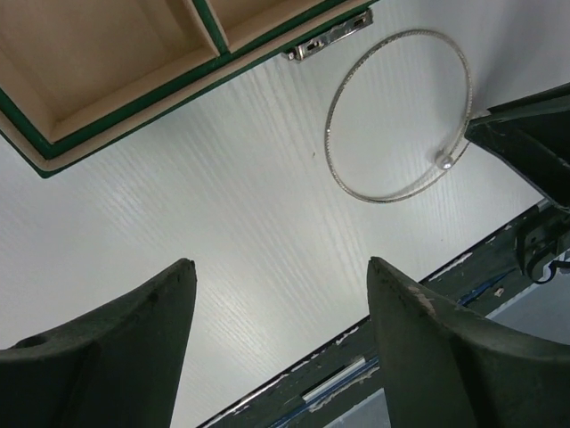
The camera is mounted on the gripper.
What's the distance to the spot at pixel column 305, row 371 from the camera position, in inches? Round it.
14in
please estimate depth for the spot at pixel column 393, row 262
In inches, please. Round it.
12in
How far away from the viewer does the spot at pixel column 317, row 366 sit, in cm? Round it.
35cm
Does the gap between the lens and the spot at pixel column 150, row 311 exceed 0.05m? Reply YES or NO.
YES
